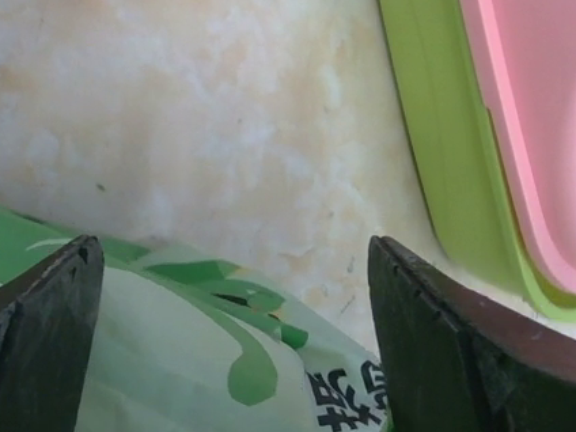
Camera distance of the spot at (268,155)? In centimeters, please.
33.5 centimeters from the camera.
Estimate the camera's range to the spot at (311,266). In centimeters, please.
Around 35.7 centimeters.
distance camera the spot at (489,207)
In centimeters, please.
It's about 34.8 centimeters away.
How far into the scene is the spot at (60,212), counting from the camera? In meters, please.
It's 0.264 meters away.
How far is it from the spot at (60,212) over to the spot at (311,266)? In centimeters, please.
approx 15.4 centimeters
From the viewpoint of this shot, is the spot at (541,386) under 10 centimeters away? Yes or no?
Yes.
